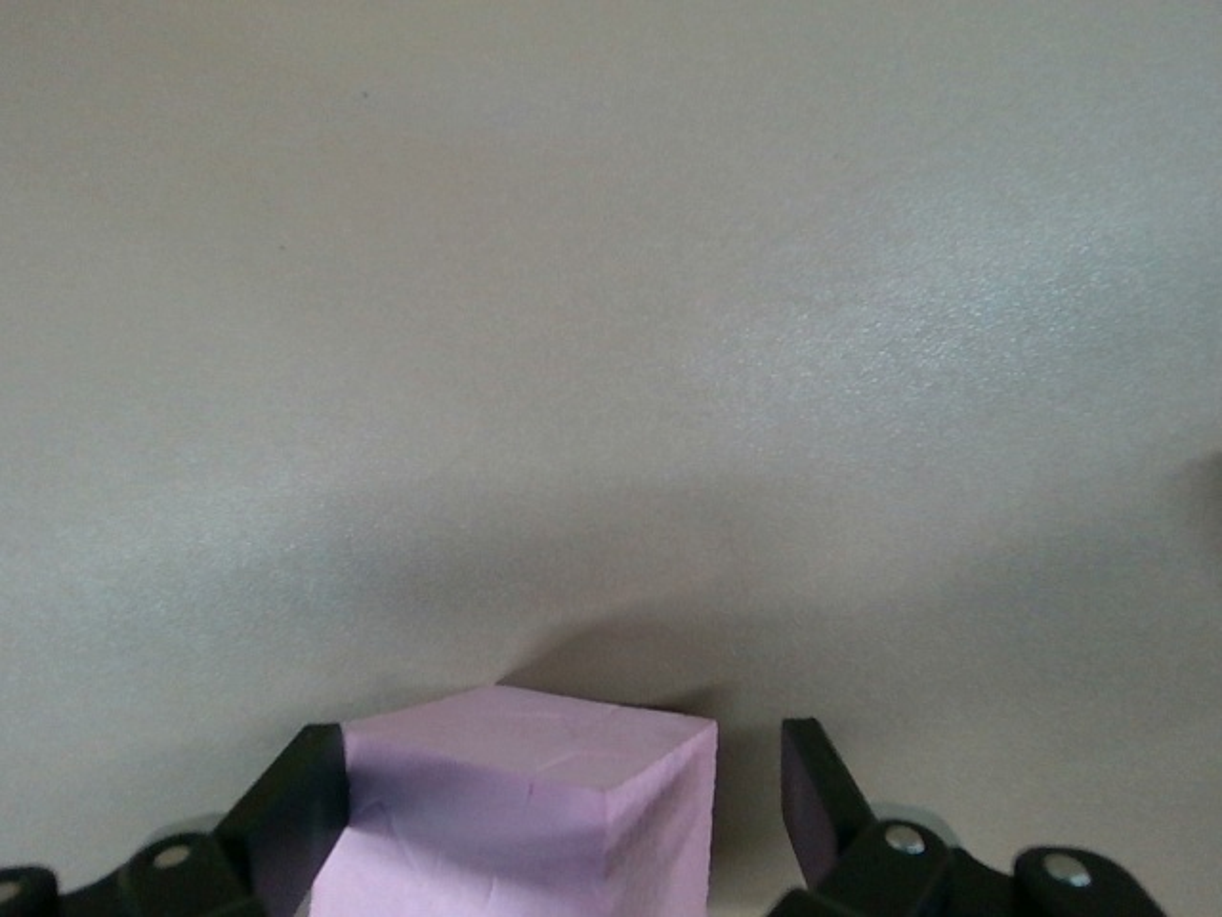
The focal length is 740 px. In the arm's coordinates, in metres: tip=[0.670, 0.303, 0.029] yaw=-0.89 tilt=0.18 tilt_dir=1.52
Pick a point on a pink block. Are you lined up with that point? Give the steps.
Pink block: pixel (526, 803)
Going straight down, the gripper lands at: (566, 730)
Error right in the image ≈ 0.000 m
Error up in the image ≈ 0.000 m
Image right, in the arm's axes = (cos(yaw), sin(yaw)) = (cos(-0.89), sin(-0.89)) = (0.629, -0.777)
Image up, in the arm's axes = (-sin(yaw), cos(yaw)) = (0.777, 0.629)
Move = error right · image right + error up · image up = 0.000 · (0.629, -0.777) + 0.000 · (0.777, 0.629) = (0.000, 0.000) m
New position = tip + move = (0.670, 0.303) + (0.000, 0.000) = (0.670, 0.303) m
Length of the move = √(0.000² + 0.000²) = 0.000 m
Lined up (within 0.02 m)? 0.000 < 0.02, so yes
